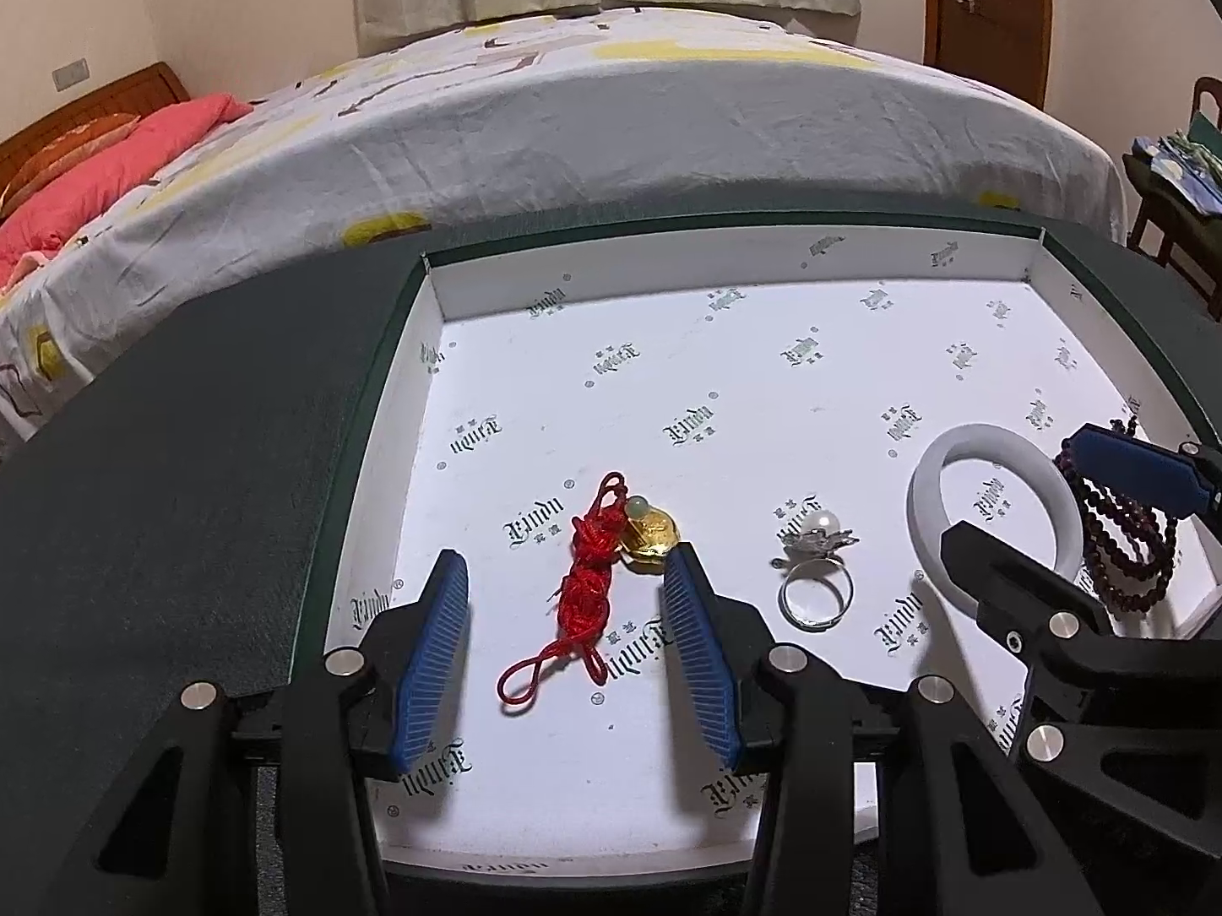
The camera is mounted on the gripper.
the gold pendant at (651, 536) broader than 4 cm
no

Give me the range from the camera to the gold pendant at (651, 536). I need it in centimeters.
about 13.6 cm

